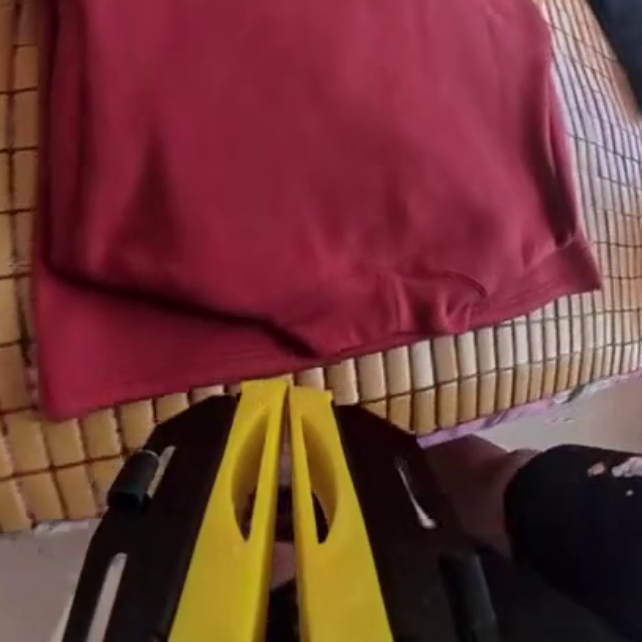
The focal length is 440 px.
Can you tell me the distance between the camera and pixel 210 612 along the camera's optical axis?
58 millimetres

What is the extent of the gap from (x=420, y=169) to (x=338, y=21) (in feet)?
0.40

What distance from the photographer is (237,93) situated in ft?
0.85

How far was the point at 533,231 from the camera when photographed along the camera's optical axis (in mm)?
376

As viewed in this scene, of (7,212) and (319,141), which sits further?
(319,141)

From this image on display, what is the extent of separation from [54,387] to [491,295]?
33.1 centimetres

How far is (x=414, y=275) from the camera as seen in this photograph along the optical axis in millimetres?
324

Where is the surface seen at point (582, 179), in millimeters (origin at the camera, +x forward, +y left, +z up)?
(459, -304, 172)

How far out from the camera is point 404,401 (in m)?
0.34

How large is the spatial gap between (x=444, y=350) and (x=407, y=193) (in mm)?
131

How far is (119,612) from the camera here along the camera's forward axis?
56 millimetres

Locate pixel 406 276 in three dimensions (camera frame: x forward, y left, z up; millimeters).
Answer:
(321, -62, 33)

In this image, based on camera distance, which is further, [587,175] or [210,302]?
[587,175]

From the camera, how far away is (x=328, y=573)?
6.7 centimetres

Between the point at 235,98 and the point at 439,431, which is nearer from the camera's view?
the point at 235,98

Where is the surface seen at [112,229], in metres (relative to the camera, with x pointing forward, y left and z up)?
(0.229, 0.114, 0.053)

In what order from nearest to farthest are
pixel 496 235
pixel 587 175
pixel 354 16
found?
pixel 354 16, pixel 496 235, pixel 587 175

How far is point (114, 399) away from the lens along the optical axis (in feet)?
0.79

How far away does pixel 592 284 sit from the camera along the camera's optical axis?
0.42 m

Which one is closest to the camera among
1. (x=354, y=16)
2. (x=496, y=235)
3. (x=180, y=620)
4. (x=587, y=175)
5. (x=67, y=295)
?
(x=180, y=620)

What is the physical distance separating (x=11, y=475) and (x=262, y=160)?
10.05 inches

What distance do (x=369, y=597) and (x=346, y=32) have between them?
0.33 meters

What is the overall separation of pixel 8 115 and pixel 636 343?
0.70 m
